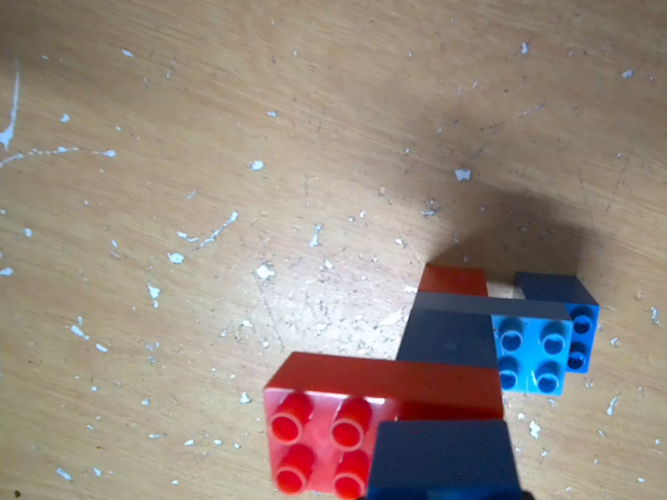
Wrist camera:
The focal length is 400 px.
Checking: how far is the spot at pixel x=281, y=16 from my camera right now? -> ~20.1 cm.
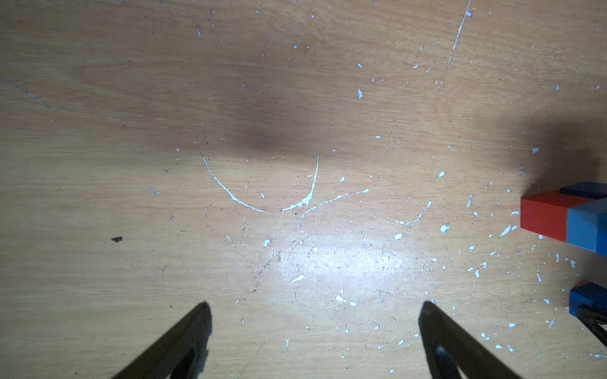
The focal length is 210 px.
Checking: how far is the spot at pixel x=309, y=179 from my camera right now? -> ~19.4 cm.
